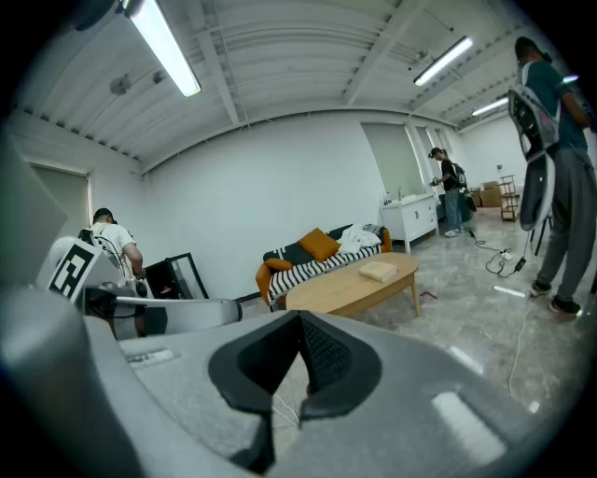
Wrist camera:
Question: what's the real distance the spot at (380, 272) to the spot at pixel (295, 138)
A rough figure will do. Don't use digits.
Answer: two hundred twenty-three centimetres

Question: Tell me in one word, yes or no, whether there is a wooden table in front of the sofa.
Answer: Yes

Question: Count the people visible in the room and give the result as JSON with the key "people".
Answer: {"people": 3}

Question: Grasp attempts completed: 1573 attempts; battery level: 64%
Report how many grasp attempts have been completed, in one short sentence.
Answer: 1573 grasp attempts have been completed.

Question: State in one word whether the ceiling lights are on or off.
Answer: On

